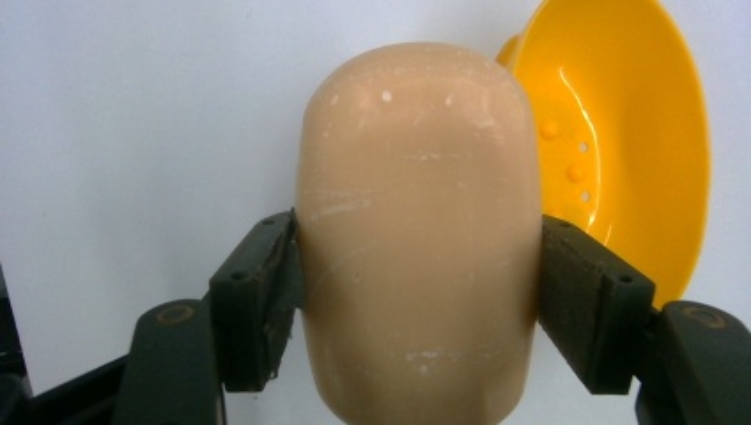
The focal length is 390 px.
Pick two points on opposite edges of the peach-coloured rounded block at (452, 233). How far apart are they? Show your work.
Physical size ≈ 5.1 cm
Endpoints: (300, 233), (539, 233)
Apparent size = 539 - 300 = 239 px
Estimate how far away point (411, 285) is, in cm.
7.5
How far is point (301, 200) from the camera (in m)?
0.08
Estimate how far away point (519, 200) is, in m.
0.08
